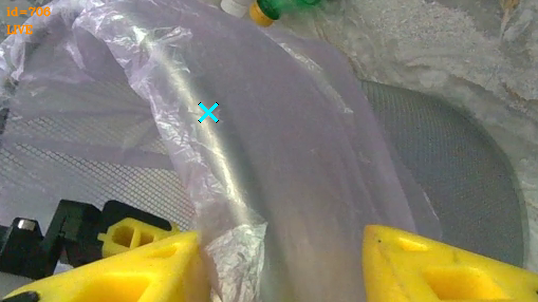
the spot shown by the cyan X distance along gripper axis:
0.015 m
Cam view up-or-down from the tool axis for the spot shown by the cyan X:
up
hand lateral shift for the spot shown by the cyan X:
0.018 m to the left
